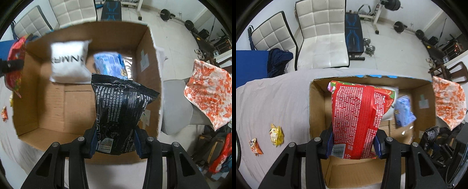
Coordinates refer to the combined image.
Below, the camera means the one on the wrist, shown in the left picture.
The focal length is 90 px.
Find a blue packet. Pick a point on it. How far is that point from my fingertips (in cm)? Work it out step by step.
Where the fingertips would meet: at (115, 123), depth ≈ 12.9 cm
Blue packet: at (110, 65), depth ≈ 18.3 cm
Forward = object depth - fingertip depth = 18.3 - 12.9 = 5.4 cm
Right of the fingertips ≈ -1.1 cm
Down from the fingertips ≈ -10.7 cm
Total distance = sqrt(forward^2 + right^2 + down^2) = sqrt(5.4^2 + (-1.1)^2 + (-10.7)^2) = 12.0 cm
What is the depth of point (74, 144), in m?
0.069
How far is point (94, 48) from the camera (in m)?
0.217
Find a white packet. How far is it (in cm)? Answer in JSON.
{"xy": [69, 64], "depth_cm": 16.6}
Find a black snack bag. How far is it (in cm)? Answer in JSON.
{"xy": [120, 113], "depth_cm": 8.7}
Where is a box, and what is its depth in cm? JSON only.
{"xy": [151, 75], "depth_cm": 14.9}
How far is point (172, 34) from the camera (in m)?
1.065
